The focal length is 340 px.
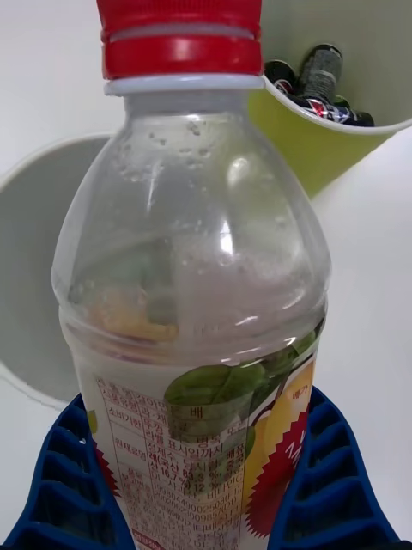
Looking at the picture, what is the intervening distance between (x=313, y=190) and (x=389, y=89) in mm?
133

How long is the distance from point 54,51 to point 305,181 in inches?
16.53

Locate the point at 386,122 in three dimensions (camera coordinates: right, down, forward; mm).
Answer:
(201, -170, 369)

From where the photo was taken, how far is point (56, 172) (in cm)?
27.5

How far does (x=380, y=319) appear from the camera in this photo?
19.15 inches

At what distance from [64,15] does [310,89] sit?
0.410 metres

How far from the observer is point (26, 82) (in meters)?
0.480

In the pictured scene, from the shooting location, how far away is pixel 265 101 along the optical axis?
0.299 m

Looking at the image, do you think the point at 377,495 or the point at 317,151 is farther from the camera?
the point at 377,495

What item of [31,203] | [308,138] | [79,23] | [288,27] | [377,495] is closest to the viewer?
[31,203]

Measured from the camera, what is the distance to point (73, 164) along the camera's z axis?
0.911ft

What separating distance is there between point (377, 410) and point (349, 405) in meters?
0.040

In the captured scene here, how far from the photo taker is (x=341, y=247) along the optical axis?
0.503m

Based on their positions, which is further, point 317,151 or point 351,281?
point 351,281

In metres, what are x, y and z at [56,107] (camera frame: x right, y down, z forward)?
(-0.212, -0.241, 0.477)

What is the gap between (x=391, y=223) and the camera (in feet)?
1.708

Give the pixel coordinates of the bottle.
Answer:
(197, 284)

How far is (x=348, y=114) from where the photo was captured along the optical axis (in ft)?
1.192
